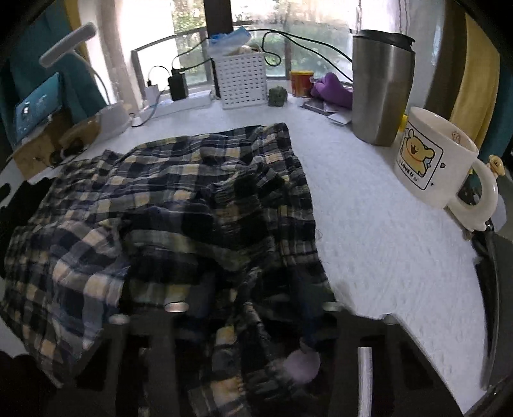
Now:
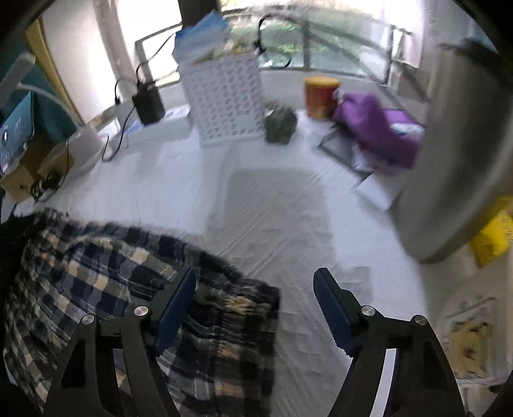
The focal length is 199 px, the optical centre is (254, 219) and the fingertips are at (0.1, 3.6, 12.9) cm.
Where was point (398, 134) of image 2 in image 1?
[346, 89]
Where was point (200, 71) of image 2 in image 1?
[230, 60]
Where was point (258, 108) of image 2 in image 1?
[264, 85]
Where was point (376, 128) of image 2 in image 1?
[333, 89]
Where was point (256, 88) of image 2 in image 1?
[263, 73]
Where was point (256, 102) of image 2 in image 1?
[263, 82]
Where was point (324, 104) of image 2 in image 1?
[304, 86]
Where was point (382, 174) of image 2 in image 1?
[342, 112]
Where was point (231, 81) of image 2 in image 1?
[249, 68]
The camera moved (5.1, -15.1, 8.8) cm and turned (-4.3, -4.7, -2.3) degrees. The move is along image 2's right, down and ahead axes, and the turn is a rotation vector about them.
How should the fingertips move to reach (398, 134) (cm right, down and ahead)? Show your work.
Match in image 1: (346, 89)
Lens distortion: too large to triangulate
Depth by eye ≈ 14.5 cm
Right of the camera ≈ 14.3 cm
Down from the camera ≈ -8.4 cm
Offset = (right, down, depth) - fingertips = (14.3, -8.4, 14.5) - (0.1, 3.6, 12.9) = (14.2, -12.0, 1.6) cm
Between the fingers? no
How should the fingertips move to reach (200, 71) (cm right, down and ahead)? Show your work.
Match in image 1: (230, 60)
Lens distortion: too large to triangulate
Depth by eye ≈ 17.2 cm
Right of the camera ≈ -6.0 cm
Down from the camera ≈ -16.7 cm
Offset = (right, down, depth) - fingertips = (-6.0, -16.7, 17.2) - (0.1, 3.6, 12.9) = (-6.1, -20.3, 4.3) cm
Between the fingers? no
